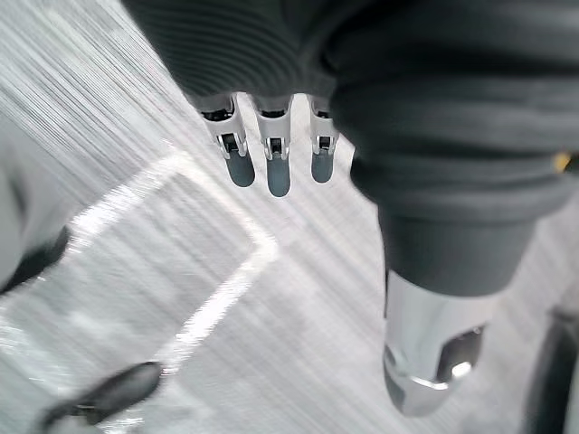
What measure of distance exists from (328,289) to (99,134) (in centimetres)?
56.2

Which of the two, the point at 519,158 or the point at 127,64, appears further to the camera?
the point at 127,64

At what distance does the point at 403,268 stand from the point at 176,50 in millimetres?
80

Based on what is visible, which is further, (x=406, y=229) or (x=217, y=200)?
(x=217, y=200)

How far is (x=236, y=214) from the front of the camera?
0.578 metres

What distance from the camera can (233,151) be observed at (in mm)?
148

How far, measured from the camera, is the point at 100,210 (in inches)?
19.23

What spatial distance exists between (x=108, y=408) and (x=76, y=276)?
0.232 m

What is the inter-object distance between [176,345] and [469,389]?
86.3 centimetres

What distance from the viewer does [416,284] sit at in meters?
0.066

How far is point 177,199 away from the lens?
0.537 m

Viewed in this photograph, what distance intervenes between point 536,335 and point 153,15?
143.3 centimetres

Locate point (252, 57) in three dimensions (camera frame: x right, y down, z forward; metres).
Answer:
(-0.011, -0.042, 0.069)

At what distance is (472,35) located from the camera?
37mm

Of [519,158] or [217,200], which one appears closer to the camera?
[519,158]

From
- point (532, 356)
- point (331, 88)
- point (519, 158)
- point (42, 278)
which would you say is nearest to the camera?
point (519, 158)

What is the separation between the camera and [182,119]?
1.820ft

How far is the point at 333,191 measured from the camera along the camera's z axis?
26.95 inches

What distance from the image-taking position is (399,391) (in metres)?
0.085

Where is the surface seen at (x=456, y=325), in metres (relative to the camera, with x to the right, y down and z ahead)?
(0.038, 0.024, 0.065)

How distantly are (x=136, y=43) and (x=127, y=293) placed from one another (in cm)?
48.1

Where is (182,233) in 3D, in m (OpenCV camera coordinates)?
(-0.224, 0.016, 0.535)

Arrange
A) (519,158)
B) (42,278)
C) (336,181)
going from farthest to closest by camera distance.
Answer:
(336,181)
(42,278)
(519,158)
